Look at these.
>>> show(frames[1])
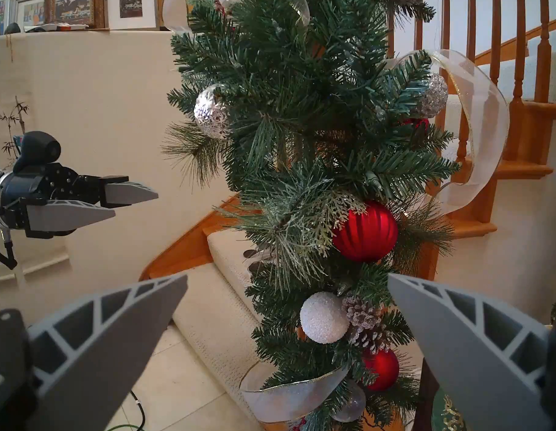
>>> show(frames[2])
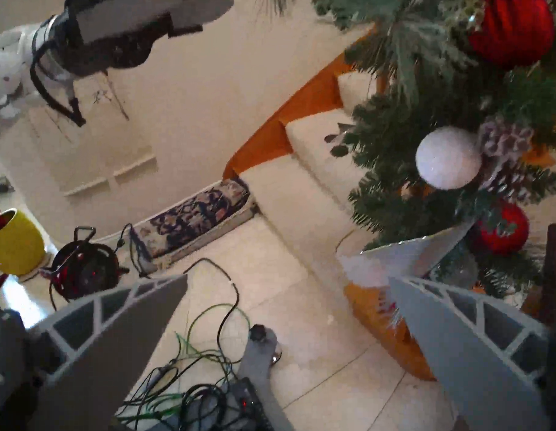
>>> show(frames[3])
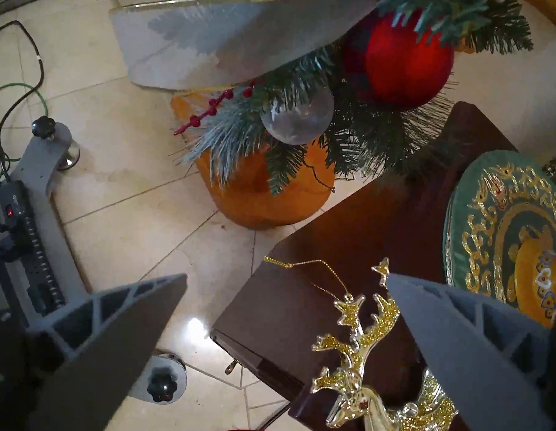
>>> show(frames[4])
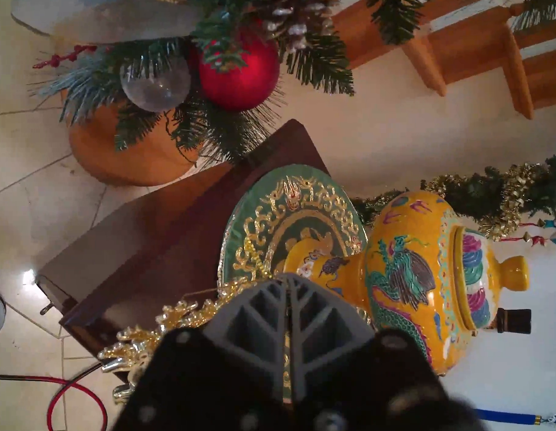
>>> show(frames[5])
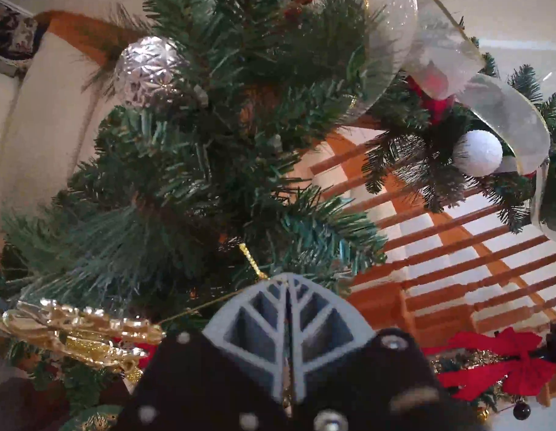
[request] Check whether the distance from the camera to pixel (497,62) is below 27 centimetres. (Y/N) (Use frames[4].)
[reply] N.
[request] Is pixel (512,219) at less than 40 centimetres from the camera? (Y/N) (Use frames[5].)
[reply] N.
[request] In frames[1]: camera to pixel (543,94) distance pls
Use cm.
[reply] Approx. 76.3 centimetres.
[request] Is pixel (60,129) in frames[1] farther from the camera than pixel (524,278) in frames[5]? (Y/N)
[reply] Y.
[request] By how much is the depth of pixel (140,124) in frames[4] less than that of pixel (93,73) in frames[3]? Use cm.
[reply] 50.0 centimetres.
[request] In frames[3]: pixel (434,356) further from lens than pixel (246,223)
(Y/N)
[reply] N.
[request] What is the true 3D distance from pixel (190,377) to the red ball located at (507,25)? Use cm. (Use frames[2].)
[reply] Approx. 123.4 centimetres.
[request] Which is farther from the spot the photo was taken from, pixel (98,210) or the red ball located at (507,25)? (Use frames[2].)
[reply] Pixel (98,210).
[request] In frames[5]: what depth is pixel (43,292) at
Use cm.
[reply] Approx. 20.4 centimetres.
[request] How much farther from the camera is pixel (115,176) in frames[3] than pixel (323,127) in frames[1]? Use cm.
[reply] 47.9 centimetres.
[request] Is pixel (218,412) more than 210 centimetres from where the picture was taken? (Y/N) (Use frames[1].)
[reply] N.
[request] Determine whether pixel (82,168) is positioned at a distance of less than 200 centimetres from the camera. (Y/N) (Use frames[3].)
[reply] Y.
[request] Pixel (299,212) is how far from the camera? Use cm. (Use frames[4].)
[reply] Approx. 33.2 centimetres.
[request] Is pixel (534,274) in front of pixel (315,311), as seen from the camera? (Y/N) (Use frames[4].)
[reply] N.
